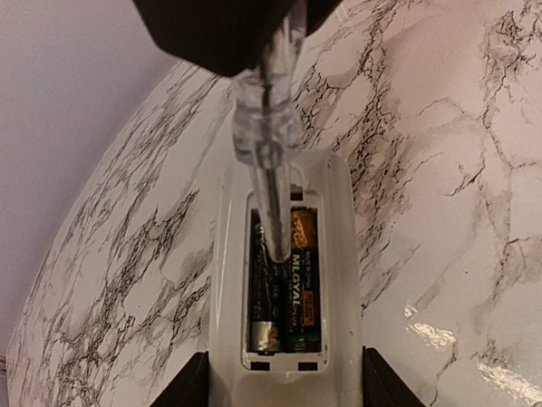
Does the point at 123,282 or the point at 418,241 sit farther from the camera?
That would be the point at 123,282.

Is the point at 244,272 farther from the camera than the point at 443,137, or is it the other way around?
The point at 443,137, it's more distant.

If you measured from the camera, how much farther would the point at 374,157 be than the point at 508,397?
Roughly 93 millimetres.

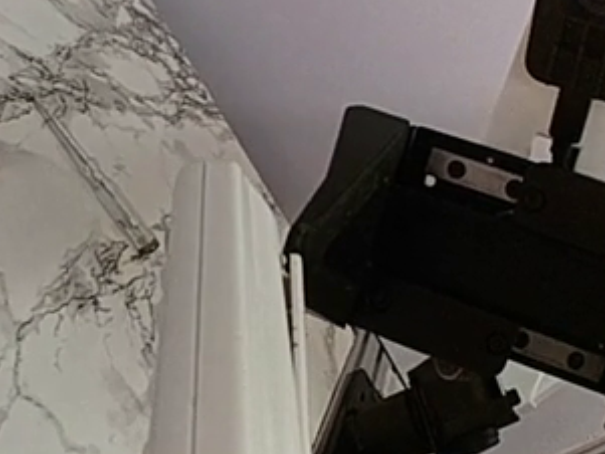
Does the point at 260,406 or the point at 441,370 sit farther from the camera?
That would be the point at 441,370.

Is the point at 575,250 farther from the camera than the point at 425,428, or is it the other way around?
The point at 425,428, it's more distant.

